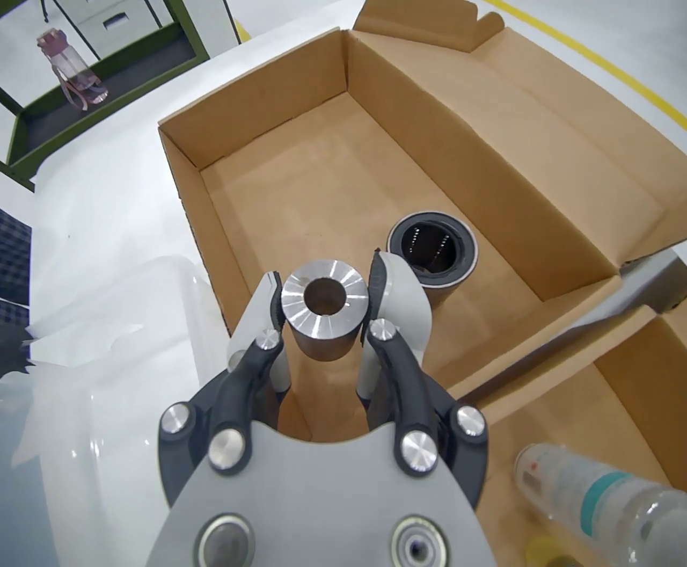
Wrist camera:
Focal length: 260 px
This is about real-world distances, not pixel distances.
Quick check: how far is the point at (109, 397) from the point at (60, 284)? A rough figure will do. 16cm.
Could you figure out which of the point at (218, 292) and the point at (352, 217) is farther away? The point at (352, 217).
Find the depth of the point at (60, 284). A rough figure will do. 28cm.
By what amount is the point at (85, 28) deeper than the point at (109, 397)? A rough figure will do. 83cm.
